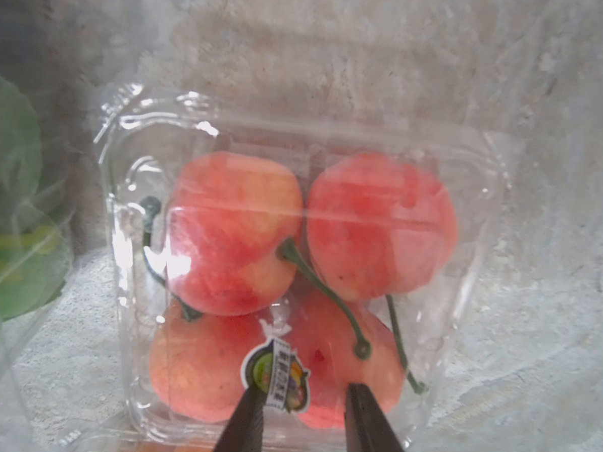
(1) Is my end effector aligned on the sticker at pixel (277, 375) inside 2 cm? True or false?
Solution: true
